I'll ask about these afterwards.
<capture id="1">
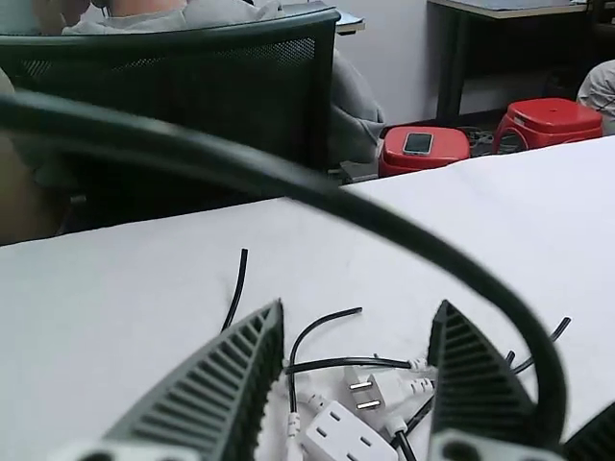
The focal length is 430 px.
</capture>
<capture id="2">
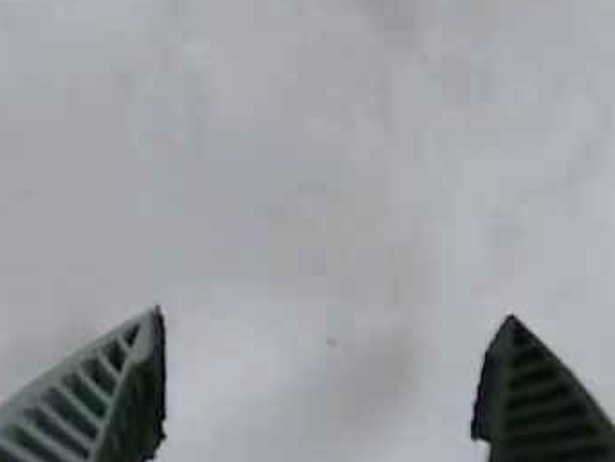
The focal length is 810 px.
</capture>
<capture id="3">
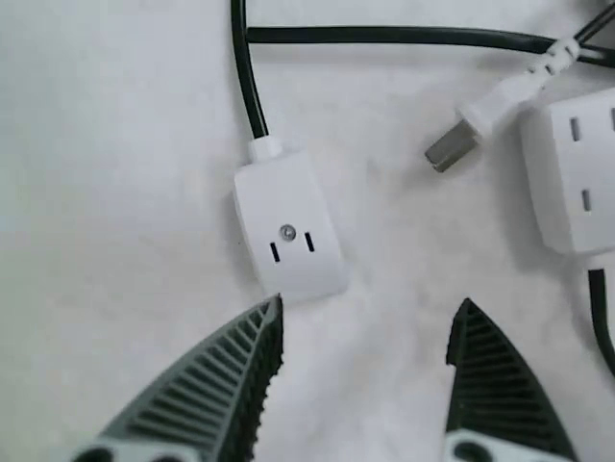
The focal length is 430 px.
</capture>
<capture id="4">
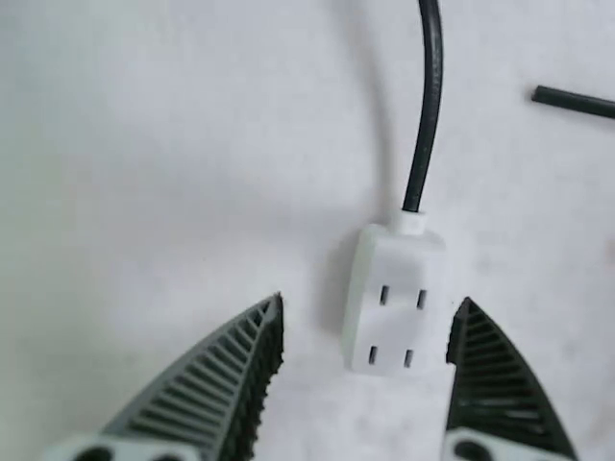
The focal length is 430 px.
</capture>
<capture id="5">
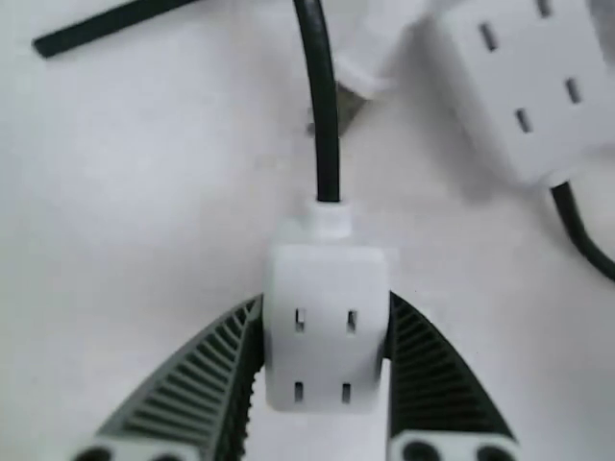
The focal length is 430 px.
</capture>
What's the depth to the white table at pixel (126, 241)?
approx. 134 millimetres
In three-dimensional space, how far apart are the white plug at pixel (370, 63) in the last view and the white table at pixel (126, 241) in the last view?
approx. 89 millimetres
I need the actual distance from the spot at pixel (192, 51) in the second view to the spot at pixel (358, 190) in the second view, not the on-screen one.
approx. 34 millimetres
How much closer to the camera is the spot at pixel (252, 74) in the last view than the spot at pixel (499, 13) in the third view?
32 millimetres
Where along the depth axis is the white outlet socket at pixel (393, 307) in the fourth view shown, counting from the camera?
approx. 138 millimetres
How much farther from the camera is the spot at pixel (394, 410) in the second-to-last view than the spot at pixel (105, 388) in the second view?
63 millimetres
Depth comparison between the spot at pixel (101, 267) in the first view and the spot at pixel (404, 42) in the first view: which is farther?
the spot at pixel (404, 42) in the first view
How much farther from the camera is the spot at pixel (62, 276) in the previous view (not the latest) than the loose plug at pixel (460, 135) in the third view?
24 millimetres
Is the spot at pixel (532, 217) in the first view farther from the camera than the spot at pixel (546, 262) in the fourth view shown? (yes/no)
yes
